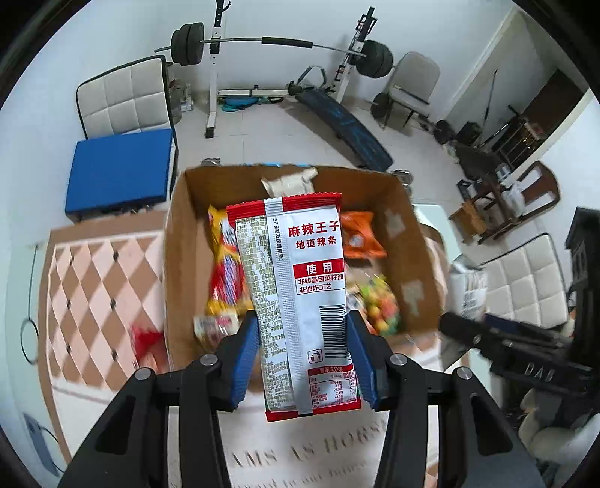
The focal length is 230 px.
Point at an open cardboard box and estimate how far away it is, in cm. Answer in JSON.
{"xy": [180, 263], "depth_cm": 26.4}
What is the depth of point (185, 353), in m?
0.225
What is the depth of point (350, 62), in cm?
125.0
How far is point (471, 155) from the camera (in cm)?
206.4
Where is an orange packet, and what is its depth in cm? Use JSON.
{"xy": [360, 237], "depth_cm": 34.9}
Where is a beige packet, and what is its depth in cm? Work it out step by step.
Location: (289, 182)
Opposite edges: (266, 190), (311, 179)
Size in the image = sqrt((311 - 266)^2 + (190 - 179)^2) = 46 px
Physical size ≈ 6.4 cm
Depth = focal length * physical size / size in the image = 230 * 6.4 / 46 = 32.0 cm
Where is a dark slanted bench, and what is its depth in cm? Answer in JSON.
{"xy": [349, 128], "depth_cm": 146.3}
